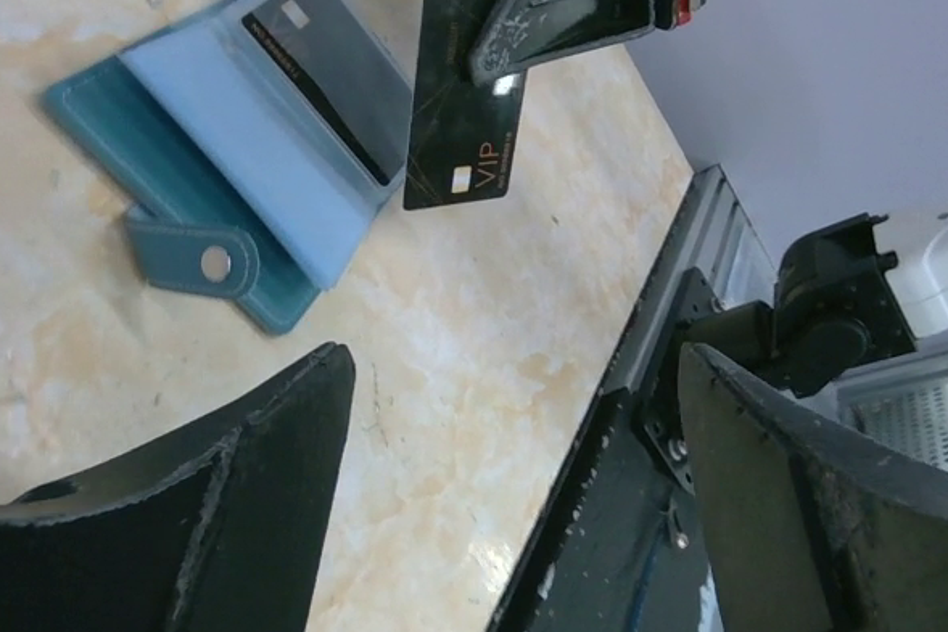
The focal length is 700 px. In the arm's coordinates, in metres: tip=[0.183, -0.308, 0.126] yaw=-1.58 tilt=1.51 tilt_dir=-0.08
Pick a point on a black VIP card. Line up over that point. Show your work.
Black VIP card: pixel (464, 118)
Going straight down, the gripper lands at: (232, 477)
Error right in the image ≈ 0.030 m
Error up in the image ≈ 0.136 m
Image right, in the arm's axes = (cos(yaw), sin(yaw)) = (cos(-1.58), sin(-1.58)) = (-0.009, -1.000)
Image up, in the arm's axes = (-sin(yaw), cos(yaw)) = (1.000, -0.009)
Move = error right × image right + error up × image up = 0.030 × (-0.009, -1.000) + 0.136 × (1.000, -0.009) = (0.136, -0.031) m
New position = tip + move = (0.183, -0.308) + (0.136, -0.031) = (0.319, -0.339) m
Length of the move = √(0.136² + (-0.031)²) = 0.139 m
Lined up already (within 0.02 m)? 0.139 ≥ 0.02, so no
